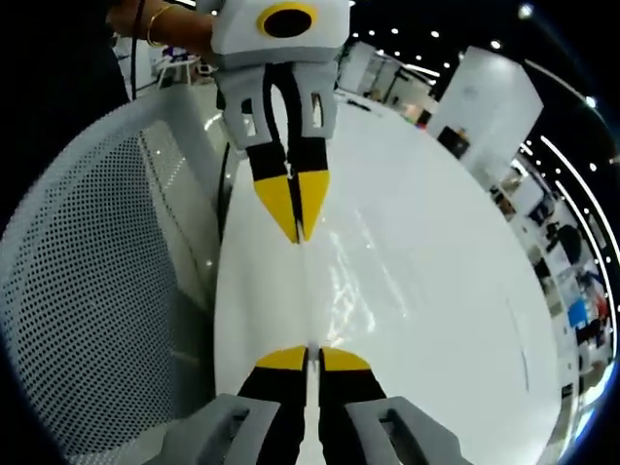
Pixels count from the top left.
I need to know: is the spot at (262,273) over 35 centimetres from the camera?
No
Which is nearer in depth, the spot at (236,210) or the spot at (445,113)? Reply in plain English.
Between the spot at (236,210) and the spot at (445,113), the lens is nearest to the spot at (236,210).
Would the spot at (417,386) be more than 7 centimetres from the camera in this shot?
Yes
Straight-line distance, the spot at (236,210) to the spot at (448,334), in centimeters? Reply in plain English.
From the spot at (236,210) to the spot at (448,334) it is 32.5 centimetres.
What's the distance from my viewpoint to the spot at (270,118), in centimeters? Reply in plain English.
The camera is separated from the spot at (270,118) by 12.1 centimetres.
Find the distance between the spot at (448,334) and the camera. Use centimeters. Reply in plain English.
From the viewpoint of this photo, the spot at (448,334) is 20.7 centimetres away.
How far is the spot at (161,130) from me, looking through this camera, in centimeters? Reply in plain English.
The depth of the spot at (161,130) is 15.0 centimetres.
